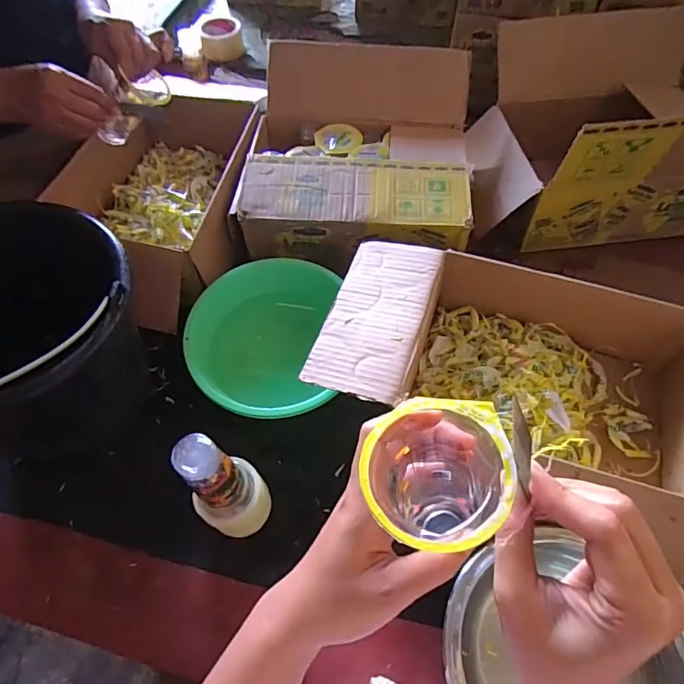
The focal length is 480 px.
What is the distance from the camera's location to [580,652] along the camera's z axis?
0.194 meters

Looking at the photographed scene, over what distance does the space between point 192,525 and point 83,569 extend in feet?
0.404

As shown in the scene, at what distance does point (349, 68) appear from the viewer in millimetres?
775

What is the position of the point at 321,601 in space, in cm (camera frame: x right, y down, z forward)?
(-1.0, 12.5, 23.2)

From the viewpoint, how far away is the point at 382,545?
0.774 feet

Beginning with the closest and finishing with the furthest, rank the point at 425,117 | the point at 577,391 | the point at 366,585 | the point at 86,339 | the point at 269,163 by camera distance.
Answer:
1. the point at 366,585
2. the point at 86,339
3. the point at 577,391
4. the point at 269,163
5. the point at 425,117

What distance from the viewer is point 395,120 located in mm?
803

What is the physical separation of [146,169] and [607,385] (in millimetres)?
834

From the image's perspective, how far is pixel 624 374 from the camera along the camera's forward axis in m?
0.658

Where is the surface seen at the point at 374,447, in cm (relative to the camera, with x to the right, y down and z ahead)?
(1.6, 5.3, 24.3)

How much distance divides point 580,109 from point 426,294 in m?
0.516

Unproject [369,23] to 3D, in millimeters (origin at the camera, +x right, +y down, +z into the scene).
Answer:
(68, -773, 1165)

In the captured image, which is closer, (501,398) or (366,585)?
(366,585)

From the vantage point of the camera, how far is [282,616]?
0.241 meters

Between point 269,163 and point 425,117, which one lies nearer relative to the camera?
point 269,163

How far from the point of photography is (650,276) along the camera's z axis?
0.767m

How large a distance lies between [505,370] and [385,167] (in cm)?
34.5

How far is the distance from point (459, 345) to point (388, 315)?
13.6cm

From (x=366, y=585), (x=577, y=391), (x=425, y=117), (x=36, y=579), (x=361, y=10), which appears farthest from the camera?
(x=361, y=10)

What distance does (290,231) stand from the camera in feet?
2.335

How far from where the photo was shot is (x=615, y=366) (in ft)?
2.151

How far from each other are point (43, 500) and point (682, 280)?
0.966m

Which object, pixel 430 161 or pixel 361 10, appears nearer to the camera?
pixel 430 161
